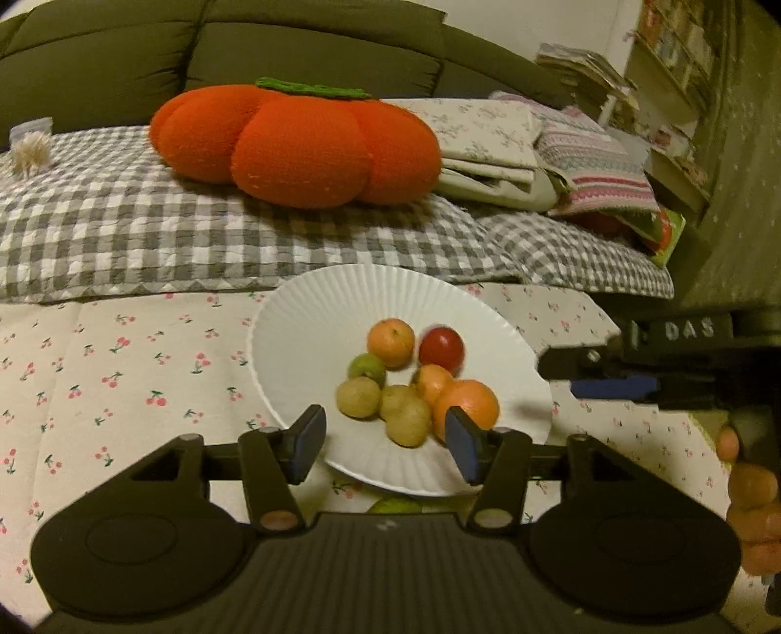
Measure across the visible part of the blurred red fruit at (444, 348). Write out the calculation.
Physical span ≈ 3.4 cm
Edges: (420, 340), (464, 356)
Apparent span = √((464 − 420)² + (356 − 340)²) = 47 px
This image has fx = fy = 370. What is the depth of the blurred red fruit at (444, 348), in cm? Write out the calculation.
Distance from the camera = focal length × physical span ÷ apparent span = 370 × 3.4 ÷ 47 = 26.8 cm
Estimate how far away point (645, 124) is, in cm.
131.0
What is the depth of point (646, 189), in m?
0.58
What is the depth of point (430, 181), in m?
0.38
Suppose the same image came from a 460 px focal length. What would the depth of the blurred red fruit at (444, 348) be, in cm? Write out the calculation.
Distance from the camera = focal length × physical span ÷ apparent span = 460 × 3.4 ÷ 47 = 33.3 cm
